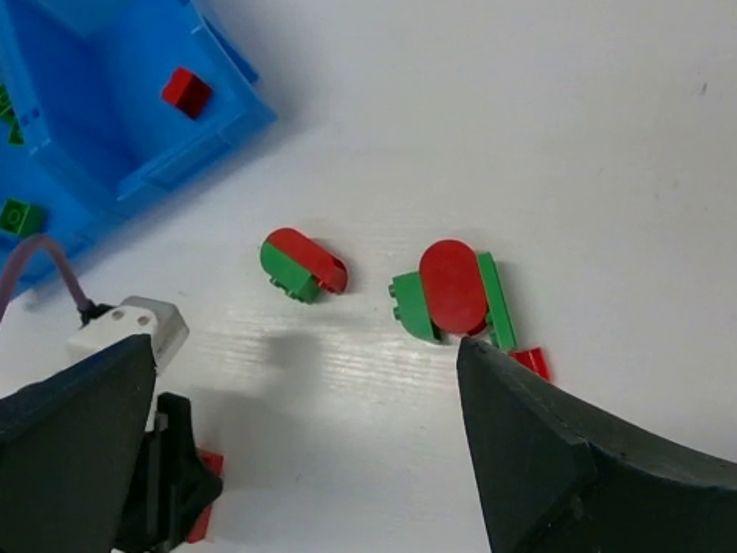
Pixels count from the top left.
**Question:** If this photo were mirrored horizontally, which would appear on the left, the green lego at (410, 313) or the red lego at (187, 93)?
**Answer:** the green lego

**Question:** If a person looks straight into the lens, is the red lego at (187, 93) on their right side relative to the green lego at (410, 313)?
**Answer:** yes

